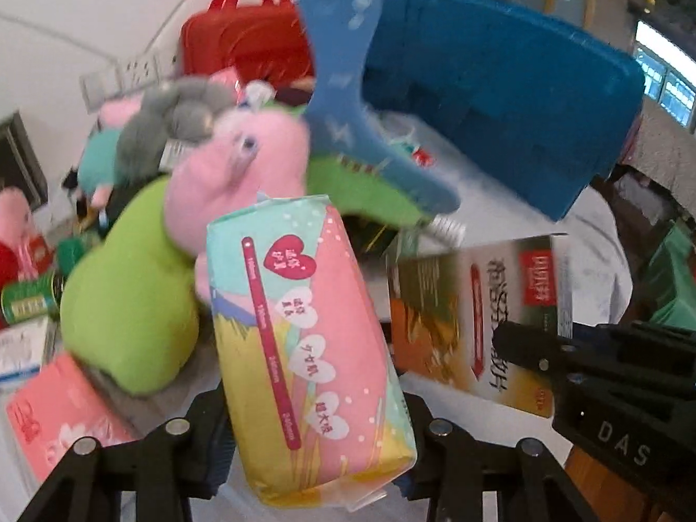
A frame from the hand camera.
Query: Using pixel coordinates with the origin at the top-left corner, does the blue dinosaur plush have a smaller x value than the pink pack @ (61, 417)?
Result: no
Query: Seen from the camera, does reaching the pink pack @ (61, 417) from its right put the hand between the blue dinosaur plush and the pink pack @ (61, 417)?
Result: yes
Query: A scan reads the image's pixels row by row starting from the top. Which does it reach first, the pink pack @ (61, 417) or the blue dinosaur plush?
Result: the blue dinosaur plush
Query: A curtain is lowered over the photo from its top edge. Which of the pink pack @ (61, 417) or the blue dinosaur plush gets covered first?
Result: the blue dinosaur plush
